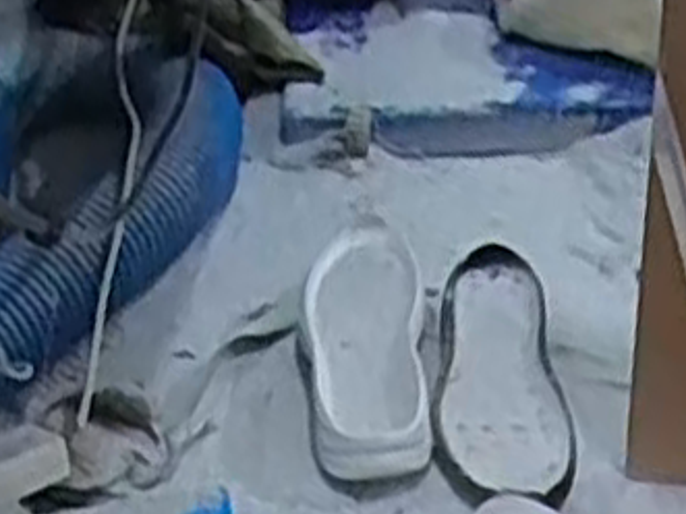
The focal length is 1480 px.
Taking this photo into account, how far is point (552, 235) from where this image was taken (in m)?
1.36

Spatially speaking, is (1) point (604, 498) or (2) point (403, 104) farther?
(2) point (403, 104)

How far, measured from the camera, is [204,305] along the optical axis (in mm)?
1296

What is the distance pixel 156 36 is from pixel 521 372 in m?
0.54

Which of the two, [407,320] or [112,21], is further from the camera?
[112,21]

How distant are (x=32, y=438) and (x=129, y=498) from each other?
84 millimetres

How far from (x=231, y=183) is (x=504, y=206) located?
0.26 meters

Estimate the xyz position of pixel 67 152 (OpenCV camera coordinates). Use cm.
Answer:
(-26.9, -10.2, 144.6)

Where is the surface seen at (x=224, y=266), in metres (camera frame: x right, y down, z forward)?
(-0.108, 0.008, 1.348)

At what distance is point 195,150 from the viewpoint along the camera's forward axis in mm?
1371

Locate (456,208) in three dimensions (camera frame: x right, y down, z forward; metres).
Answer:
(0.109, -0.047, 1.418)

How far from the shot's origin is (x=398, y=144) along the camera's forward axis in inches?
57.95

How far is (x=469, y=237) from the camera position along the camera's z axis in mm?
1377

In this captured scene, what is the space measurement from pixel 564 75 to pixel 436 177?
19.5 centimetres

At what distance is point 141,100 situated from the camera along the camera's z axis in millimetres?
1419

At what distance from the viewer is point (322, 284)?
48.14 inches

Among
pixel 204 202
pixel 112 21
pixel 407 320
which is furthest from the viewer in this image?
pixel 112 21

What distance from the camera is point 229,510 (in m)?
1.05

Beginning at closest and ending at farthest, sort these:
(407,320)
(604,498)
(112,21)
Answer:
(604,498) < (407,320) < (112,21)

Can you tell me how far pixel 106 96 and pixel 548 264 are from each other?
47.0cm

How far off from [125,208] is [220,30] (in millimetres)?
310

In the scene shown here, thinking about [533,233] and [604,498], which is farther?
[533,233]

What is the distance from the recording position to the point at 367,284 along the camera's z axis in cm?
124.6
